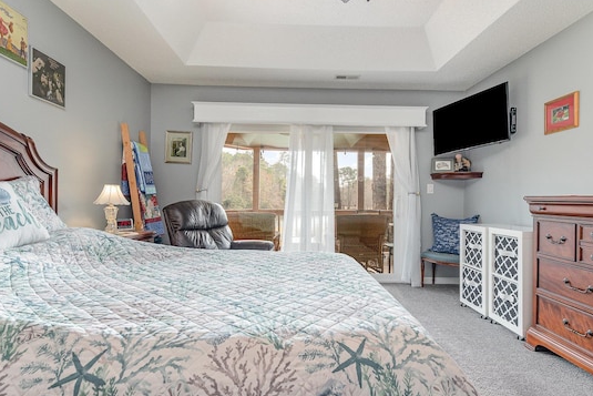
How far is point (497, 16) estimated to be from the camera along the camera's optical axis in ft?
8.69

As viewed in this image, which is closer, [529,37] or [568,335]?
[568,335]

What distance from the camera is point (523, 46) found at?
10.3 feet

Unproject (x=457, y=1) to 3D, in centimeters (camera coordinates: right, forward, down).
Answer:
(135, 298, -164)

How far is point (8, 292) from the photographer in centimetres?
111

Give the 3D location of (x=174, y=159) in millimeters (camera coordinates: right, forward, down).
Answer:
(-1484, 4322, -472)

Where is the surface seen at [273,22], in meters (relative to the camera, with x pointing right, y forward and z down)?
(-0.23, 3.56, -1.75)

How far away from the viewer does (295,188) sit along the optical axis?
14.1ft

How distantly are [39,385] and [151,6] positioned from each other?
272 centimetres

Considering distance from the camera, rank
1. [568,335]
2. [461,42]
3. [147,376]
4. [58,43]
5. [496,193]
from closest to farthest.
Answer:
[147,376] → [568,335] → [58,43] → [461,42] → [496,193]

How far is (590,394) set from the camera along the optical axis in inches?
74.8

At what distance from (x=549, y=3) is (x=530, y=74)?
917 mm

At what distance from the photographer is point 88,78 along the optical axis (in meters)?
3.04

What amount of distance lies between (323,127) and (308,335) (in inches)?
144

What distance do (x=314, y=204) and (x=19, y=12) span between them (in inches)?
123

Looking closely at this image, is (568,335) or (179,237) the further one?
(179,237)

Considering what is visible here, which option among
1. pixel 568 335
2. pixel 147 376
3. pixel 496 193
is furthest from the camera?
pixel 496 193

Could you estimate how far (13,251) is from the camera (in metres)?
1.51

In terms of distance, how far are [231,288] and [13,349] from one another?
0.65 metres

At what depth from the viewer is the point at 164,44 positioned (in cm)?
319

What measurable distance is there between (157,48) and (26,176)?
5.49 ft

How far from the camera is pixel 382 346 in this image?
2.85ft

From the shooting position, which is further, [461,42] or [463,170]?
[463,170]
